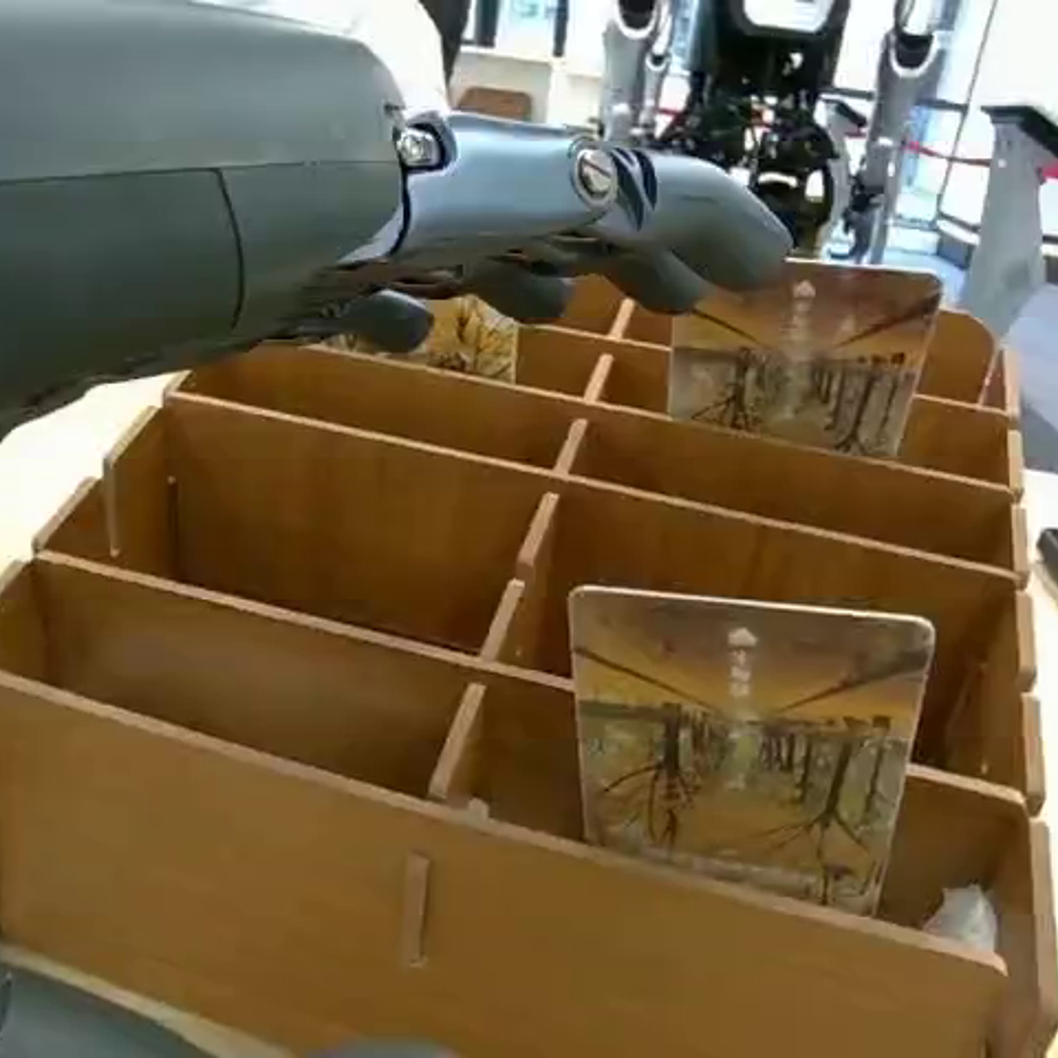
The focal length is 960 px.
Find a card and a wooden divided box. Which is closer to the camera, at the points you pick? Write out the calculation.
Card: at (748, 699), depth ~ 14.5 cm
Wooden divided box: at (247, 717), depth ~ 19.0 cm
Depths: 14.5 < 19.0
Answer: card
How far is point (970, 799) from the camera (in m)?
0.156
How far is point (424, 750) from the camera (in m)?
0.182
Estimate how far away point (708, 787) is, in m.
0.159
